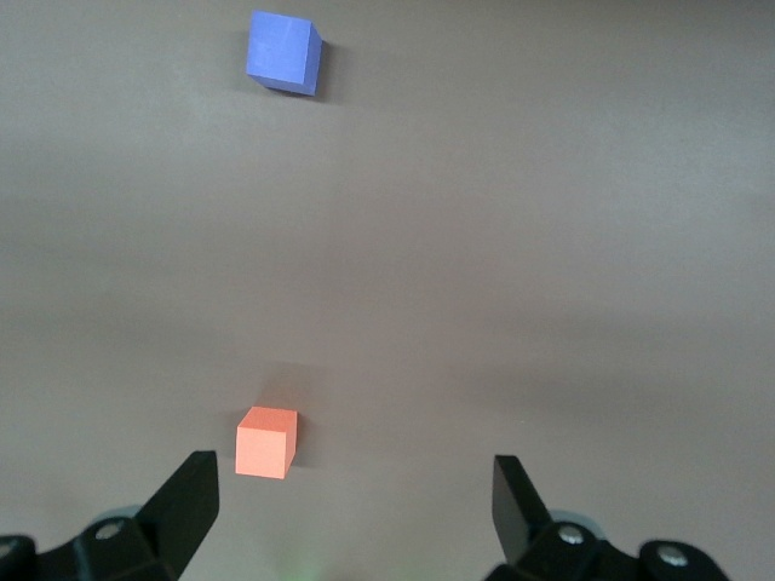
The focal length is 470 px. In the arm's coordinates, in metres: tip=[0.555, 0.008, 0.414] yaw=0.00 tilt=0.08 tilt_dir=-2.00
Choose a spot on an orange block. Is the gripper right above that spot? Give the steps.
Orange block: at (268, 429)
Going straight down, the gripper lands at: (390, 275)
Gap right in the picture ≈ -0.148 m
Gap up in the picture ≈ -0.179 m
Picture right, in the arm's axes = (cos(yaw), sin(yaw)) = (cos(0.00), sin(0.00)) = (1.000, 0.000)
Picture up, in the arm's axes = (-sin(yaw), cos(yaw)) = (0.000, 1.000)
Move = gap right × picture right + gap up × picture up = -0.148 × (1.000, 0.000) + (-0.179) × (0.000, 1.000) = (-0.148, -0.179) m
Target = tip + move = (0.555, 0.008) + (-0.148, -0.179) = (0.407, -0.171) m
Distance to move = √((-0.148)² + (-0.179)²) = 0.232 m
Lined up (within 0.02 m)? 0.232 ≥ 0.02, so no
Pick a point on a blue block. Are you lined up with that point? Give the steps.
Blue block: at (286, 42)
Going straight down, the gripper lands at: (390, 275)
Gap right in the picture ≈ -0.100 m
Gap up in the picture ≈ 0.246 m
Picture right, in the arm's axes = (cos(yaw), sin(yaw)) = (cos(0.00), sin(0.00)) = (1.000, 0.000)
Picture up, in the arm's axes = (-sin(yaw), cos(yaw)) = (0.000, 1.000)
Move = gap right × picture right + gap up × picture up = -0.100 × (1.000, 0.000) + 0.246 × (0.000, 1.000) = (-0.100, 0.246) m
Target = tip + move = (0.555, 0.008) + (-0.100, 0.246) = (0.455, 0.254) m
Distance to move = √((-0.100)² + 0.246²) = 0.266 m
Lined up (within 0.02 m)? 0.266 ≥ 0.02, so no
